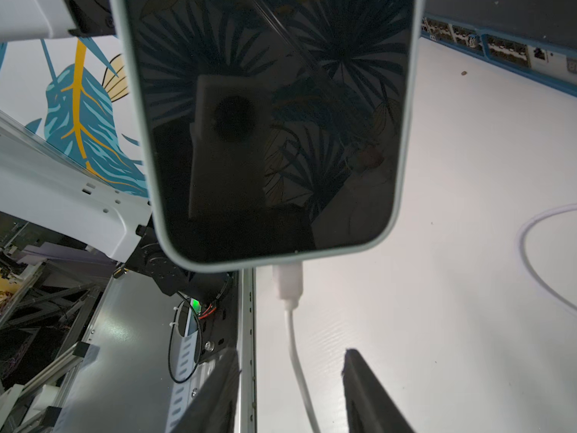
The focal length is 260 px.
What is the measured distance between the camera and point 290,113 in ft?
0.23

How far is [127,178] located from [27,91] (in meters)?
0.22

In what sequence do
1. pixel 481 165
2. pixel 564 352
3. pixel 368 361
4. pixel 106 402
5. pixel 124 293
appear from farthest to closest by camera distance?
pixel 124 293 → pixel 106 402 → pixel 481 165 → pixel 368 361 → pixel 564 352

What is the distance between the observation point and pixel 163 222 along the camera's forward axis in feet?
0.23

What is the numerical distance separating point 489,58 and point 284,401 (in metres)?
0.42

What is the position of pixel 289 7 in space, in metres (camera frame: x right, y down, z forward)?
(0.000, -0.046, 0.061)

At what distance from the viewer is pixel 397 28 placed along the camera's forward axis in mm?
66

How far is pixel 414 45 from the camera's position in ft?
0.22

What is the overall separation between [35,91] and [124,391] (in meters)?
0.54

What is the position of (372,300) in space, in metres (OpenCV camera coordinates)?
(0.078, 0.073, 0.239)

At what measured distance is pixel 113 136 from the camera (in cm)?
56.2

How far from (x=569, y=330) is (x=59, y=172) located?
1.430 ft

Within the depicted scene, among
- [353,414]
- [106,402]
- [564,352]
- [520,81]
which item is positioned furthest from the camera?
[106,402]

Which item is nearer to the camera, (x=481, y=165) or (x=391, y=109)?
(x=391, y=109)

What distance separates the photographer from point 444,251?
0.22 meters

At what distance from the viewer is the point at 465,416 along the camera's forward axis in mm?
162

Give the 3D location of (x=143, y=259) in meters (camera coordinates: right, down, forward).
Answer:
(-0.174, 0.048, 0.308)

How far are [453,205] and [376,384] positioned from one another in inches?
8.59

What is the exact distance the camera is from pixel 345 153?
75 mm

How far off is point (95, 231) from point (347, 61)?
1.042 feet

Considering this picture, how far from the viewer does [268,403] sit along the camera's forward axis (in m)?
0.26

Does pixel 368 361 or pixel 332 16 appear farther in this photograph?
pixel 368 361
